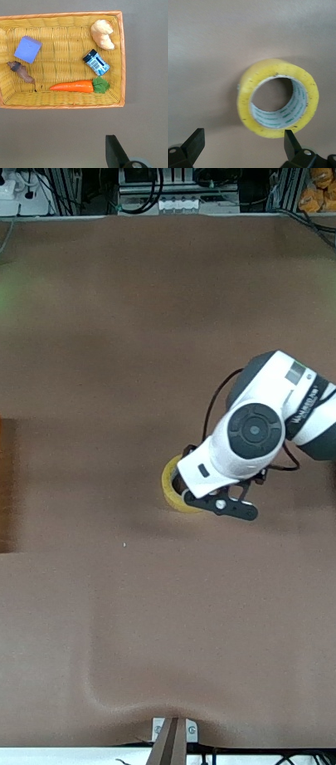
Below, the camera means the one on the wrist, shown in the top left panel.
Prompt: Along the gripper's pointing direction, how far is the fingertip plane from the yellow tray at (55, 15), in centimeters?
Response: 38.7 cm

